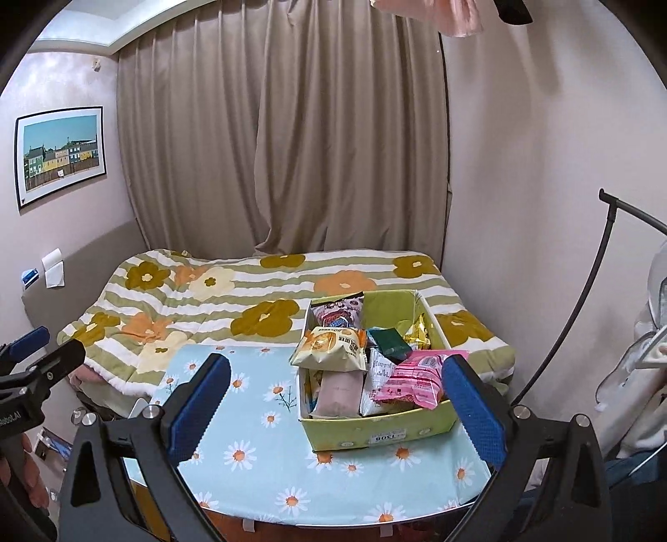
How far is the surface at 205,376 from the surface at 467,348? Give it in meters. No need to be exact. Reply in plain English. distance from the surface at 205,376 to the surface at 467,348 is roughly 0.8 m
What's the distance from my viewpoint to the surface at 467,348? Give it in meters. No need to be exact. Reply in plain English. Seen from the camera, the surface at 467,348 lies at a depth of 0.7 m.
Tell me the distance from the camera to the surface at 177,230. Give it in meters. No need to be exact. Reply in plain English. Relative to the camera, the surface at 177,230 sits at a depth of 1.6 m.
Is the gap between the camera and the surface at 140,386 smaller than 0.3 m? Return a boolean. false
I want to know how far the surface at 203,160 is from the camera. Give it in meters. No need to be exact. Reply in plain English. The z-distance from the camera to the surface at 203,160 is 1.3 m.
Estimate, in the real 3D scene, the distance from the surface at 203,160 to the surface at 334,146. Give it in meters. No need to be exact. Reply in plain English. The surface at 334,146 lies at a distance from the surface at 203,160 of about 0.8 m.
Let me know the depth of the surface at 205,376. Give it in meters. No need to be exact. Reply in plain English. The distance between the lens and the surface at 205,376 is 0.1 m.
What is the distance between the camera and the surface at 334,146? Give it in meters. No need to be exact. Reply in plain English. The distance from the camera to the surface at 334,146 is 1.3 m.
